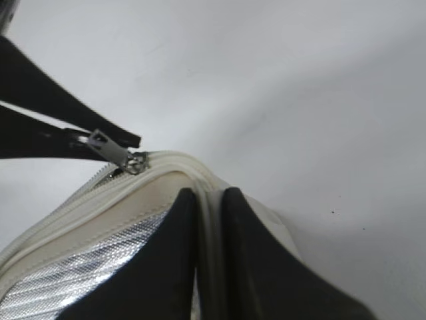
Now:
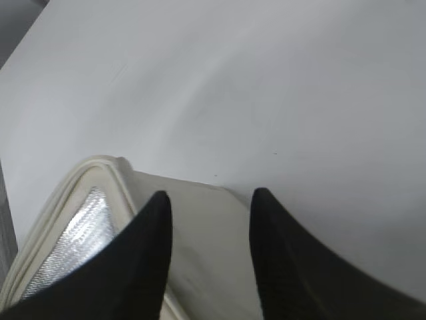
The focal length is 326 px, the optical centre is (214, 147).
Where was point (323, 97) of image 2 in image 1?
out of view
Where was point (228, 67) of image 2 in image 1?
[323, 76]
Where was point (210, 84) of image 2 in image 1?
[292, 88]
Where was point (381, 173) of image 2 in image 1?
out of view
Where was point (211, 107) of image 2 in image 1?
[285, 115]
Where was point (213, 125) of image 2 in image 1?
[282, 139]
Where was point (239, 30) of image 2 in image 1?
[352, 38]
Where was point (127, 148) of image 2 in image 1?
[159, 123]
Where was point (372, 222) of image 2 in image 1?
out of view
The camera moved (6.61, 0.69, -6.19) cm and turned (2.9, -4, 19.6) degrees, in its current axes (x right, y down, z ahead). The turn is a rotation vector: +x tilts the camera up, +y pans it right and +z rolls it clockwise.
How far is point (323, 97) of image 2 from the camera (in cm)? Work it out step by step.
Match in image 1: out of view, so can't triangulate
Depth ≈ 25.2 cm
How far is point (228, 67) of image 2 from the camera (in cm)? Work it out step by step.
Match in image 1: (323, 76)
Lens distortion: small
Corrected for the turn = (323, 76) rotated by (-2.9, 4, -19.6) degrees = (319, 55)
Disparity in x = 319 − 228 = 91 px
Pixels from centre = 319 − 214 = 105 px
Depth = (focal length × move right − pixels from centre × move ahead) / disparity = (326 × 6.61 − 105 × (-6.19)) / 91 = (2154.86 − (-649.95)) / 91 = 2804.81 / 91 = 30.8 cm
